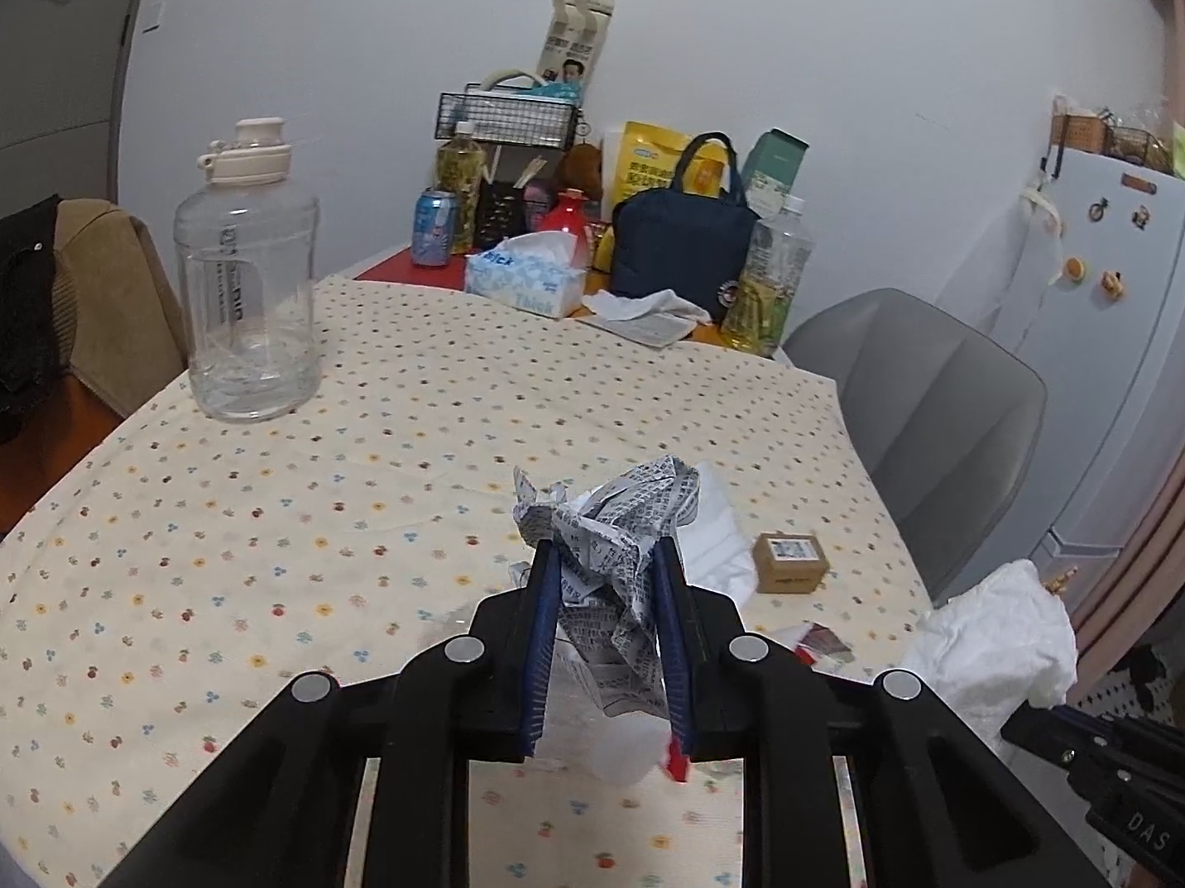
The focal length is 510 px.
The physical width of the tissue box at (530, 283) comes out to 0.069 m.
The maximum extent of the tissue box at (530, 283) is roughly 0.158 m.
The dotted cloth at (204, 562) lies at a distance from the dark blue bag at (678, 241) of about 0.695 m.
